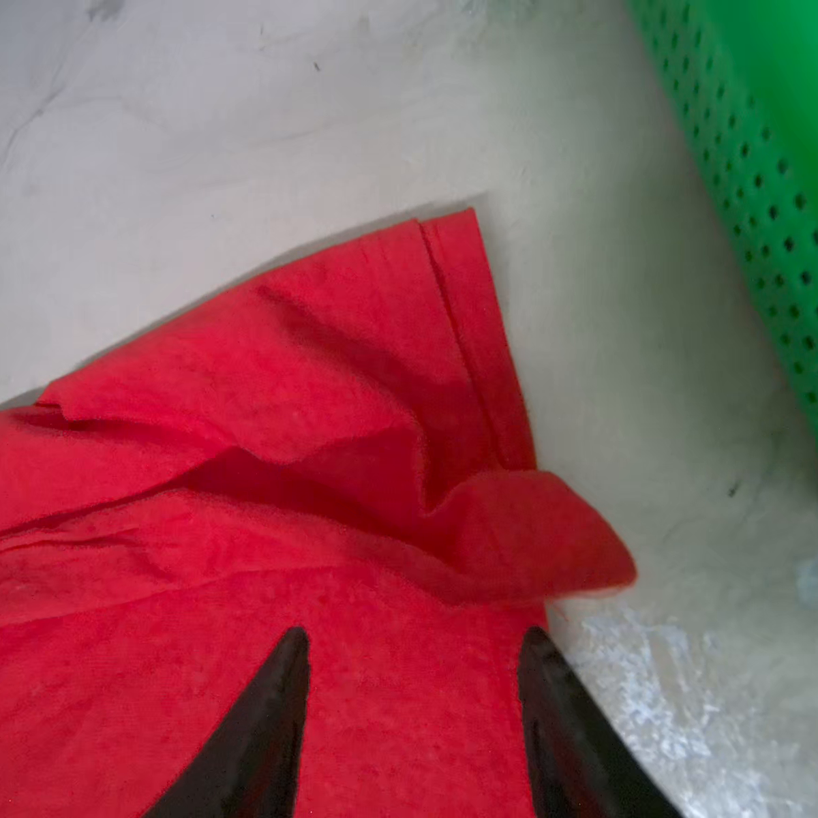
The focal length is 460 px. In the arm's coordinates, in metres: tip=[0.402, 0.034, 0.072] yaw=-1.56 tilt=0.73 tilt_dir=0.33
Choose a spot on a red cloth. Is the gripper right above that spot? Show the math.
Red cloth: pixel (38, 594)
Spot straight below the gripper: (455, 617)
Offset right in the image ≈ -0.156 m
Offset up in the image ≈ 0.003 m
Image right, in the arm's axes = (cos(yaw), sin(yaw)) = (cos(-1.56), sin(-1.56)) = (0.011, -1.000)
Image up, in the arm's axes = (-sin(yaw), cos(yaw)) = (1.000, 0.011)
Move = offset right · image right + offset up · image up = -0.156 · (0.011, -1.000) + 0.003 · (1.000, 0.011) = (0.001, 0.156) m
Target = tip + move = (0.402, 0.034) + (0.001, 0.156) = (0.403, 0.190) m
Length of the move = √(0.001² + 0.156²) = 0.156 m
Lined up (within 0.02 m)? 0.156 ≥ 0.02, so no
